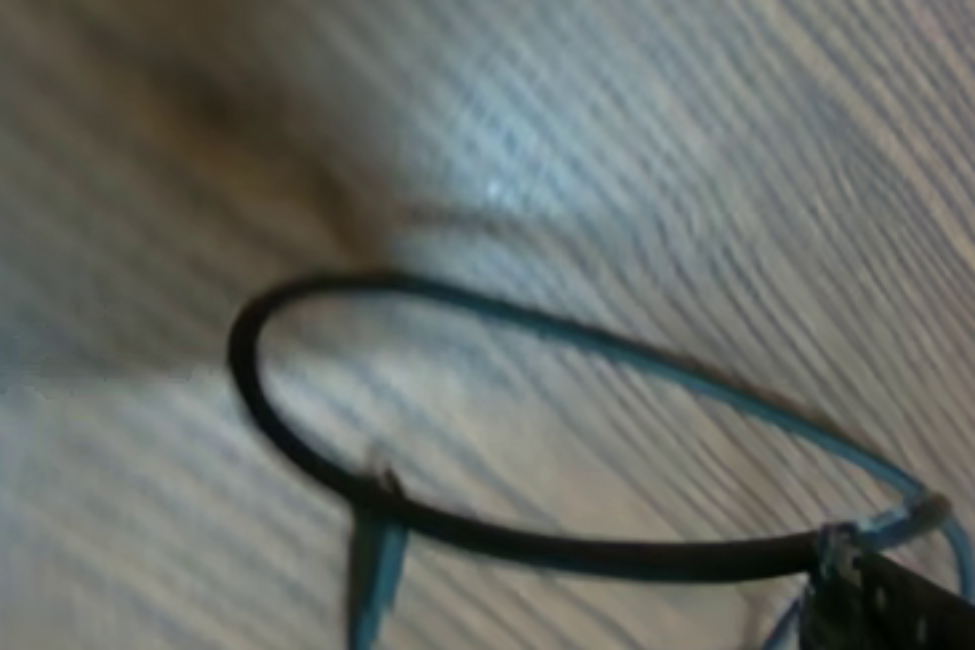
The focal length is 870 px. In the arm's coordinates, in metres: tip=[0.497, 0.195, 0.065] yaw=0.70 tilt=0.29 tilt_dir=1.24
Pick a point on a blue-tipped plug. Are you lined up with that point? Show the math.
Blue-tipped plug: pixel (376, 536)
Spot straight below the gripper: (296, 334)
Gap right in the picture ≈ 0.016 m
Gap up in the picture ≈ -0.046 m
Picture right, in the arm's axes = (cos(yaw), sin(yaw)) = (cos(0.70), sin(0.70)) = (0.765, 0.644)
Picture up, in the arm's axes = (-sin(yaw), cos(yaw)) = (-0.644, 0.765)
Move = gap right × picture right + gap up × picture up = 0.016 × (0.765, 0.644) + (-0.046) × (-0.644, 0.765) = (0.042, -0.025) m
Goal = tip + move = (0.497, 0.195) + (0.042, -0.025) = (0.539, 0.170) m
Distance to move = √(0.042² + (-0.025)²) = 0.049 m
Lined up (within 0.02 m)? 0.049 ≥ 0.02, so no
